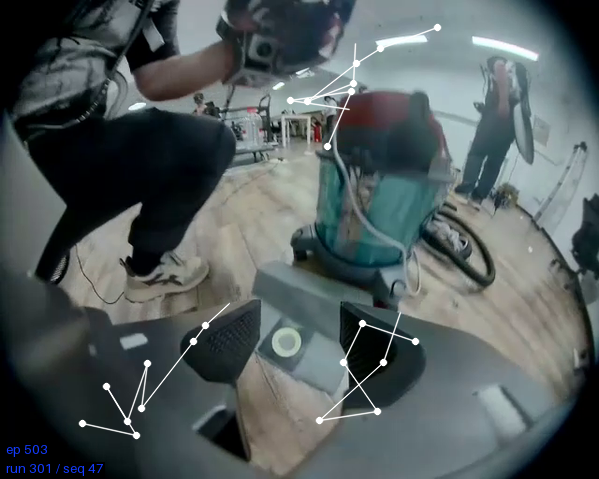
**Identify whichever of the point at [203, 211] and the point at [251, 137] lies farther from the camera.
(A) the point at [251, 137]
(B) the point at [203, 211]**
A

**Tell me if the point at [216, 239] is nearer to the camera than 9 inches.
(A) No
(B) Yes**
A

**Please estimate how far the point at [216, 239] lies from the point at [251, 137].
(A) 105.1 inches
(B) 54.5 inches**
B

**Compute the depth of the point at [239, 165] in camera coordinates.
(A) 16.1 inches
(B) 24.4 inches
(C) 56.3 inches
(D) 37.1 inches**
C

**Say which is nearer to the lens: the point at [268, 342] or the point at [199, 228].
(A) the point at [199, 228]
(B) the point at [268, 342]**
B

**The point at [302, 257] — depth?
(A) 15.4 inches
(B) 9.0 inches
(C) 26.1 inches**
A

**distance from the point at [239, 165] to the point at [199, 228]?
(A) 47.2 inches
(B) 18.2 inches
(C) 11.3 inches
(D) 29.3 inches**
A

